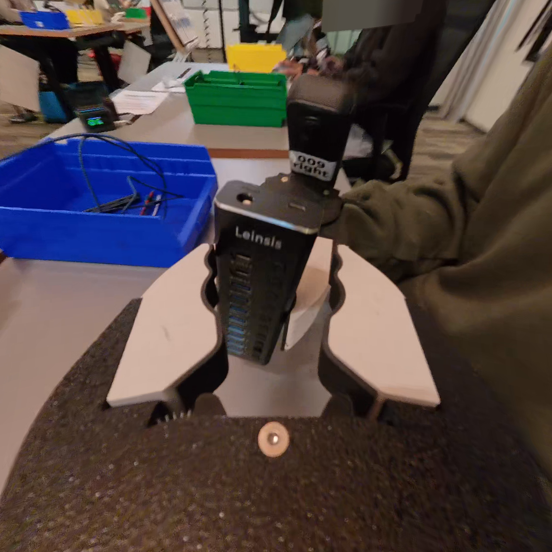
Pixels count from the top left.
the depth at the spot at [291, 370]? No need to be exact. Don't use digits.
twenty-eight centimetres
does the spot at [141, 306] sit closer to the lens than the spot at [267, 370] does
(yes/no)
yes
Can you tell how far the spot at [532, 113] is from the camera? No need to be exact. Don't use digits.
twenty-four centimetres
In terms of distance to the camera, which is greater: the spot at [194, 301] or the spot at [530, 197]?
the spot at [530, 197]
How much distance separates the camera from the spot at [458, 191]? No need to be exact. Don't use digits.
thirty-one centimetres
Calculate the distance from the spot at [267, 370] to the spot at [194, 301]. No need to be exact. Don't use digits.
twenty-two centimetres
